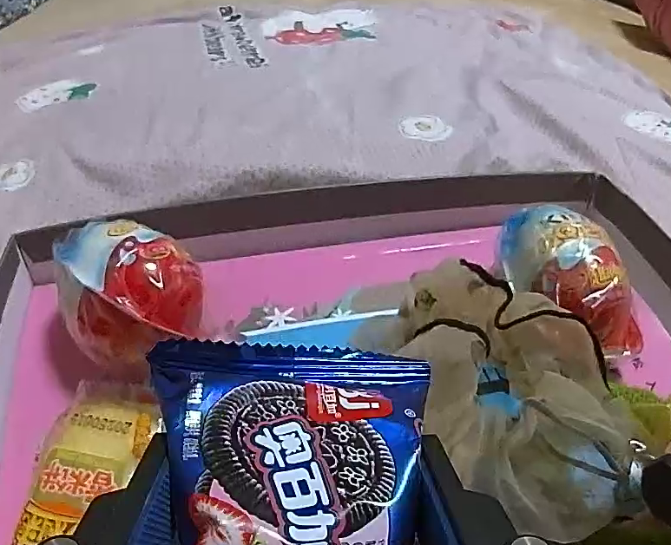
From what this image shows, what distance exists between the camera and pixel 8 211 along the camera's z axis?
26.6cm

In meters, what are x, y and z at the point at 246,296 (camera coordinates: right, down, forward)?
(-0.038, 0.010, 0.228)

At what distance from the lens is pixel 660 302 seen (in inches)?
8.93

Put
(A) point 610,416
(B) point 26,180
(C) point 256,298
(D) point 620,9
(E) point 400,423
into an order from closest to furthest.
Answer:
(E) point 400,423
(A) point 610,416
(C) point 256,298
(B) point 26,180
(D) point 620,9

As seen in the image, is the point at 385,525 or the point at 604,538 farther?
the point at 604,538

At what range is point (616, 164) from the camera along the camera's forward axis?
1.082ft

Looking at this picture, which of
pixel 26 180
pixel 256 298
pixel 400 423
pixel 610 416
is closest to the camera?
pixel 400 423

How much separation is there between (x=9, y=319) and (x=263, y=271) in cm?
11.4

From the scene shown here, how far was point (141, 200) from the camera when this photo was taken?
0.884 ft

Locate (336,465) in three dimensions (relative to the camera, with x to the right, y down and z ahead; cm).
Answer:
(0.0, 3.8, 10.2)

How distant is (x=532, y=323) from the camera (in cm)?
14.8

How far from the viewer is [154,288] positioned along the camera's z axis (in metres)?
0.168

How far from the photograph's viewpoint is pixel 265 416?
0.361 ft

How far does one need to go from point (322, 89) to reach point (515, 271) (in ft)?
0.825

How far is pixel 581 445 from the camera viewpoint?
5.01 inches

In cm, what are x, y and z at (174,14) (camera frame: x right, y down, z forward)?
(-19.9, -33.3, 60.6)

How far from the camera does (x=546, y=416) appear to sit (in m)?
0.133

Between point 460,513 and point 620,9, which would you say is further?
point 620,9

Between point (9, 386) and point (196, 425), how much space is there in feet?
0.407

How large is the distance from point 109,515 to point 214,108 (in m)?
0.328

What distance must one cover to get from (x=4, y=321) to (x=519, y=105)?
37.0cm

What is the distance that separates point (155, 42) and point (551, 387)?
0.530m

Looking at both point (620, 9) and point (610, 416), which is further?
point (620, 9)
